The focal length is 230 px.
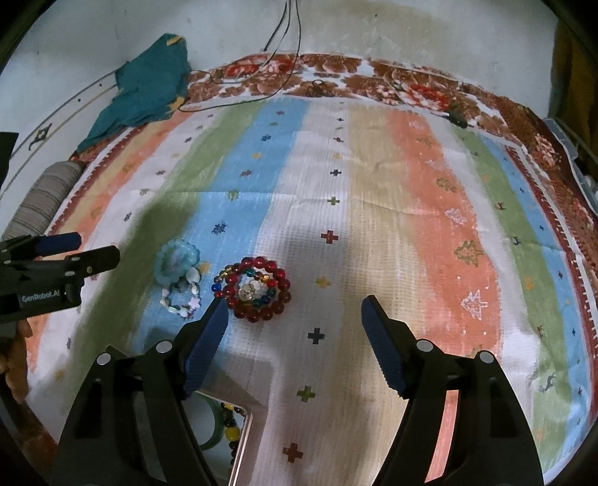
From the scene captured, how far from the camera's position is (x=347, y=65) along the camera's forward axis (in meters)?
0.616

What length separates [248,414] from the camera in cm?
11.4

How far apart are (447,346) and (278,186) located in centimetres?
30.0

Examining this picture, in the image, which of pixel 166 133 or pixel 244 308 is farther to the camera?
pixel 166 133

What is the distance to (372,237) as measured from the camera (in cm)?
26.4

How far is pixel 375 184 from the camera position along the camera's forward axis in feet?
1.046

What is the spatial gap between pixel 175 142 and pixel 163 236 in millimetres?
292

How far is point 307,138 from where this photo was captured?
40.6 centimetres

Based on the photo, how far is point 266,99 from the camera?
0.548 m

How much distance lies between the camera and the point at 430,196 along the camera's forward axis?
0.302 meters

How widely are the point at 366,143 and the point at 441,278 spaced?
28.5 cm

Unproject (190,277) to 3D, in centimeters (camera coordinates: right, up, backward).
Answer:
(-12.7, -4.0, -24.8)

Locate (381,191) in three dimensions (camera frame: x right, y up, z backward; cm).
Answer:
(11.9, 7.6, -30.9)

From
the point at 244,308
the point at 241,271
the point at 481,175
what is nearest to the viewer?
the point at 244,308

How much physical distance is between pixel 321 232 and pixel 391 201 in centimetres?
11.2

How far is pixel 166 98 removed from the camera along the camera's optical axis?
58.9 centimetres

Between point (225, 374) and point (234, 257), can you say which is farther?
point (234, 257)

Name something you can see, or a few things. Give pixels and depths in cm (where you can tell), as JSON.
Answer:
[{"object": "metal box", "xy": [243, 437], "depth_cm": 10.7}, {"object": "green bangle", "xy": [213, 423]}]
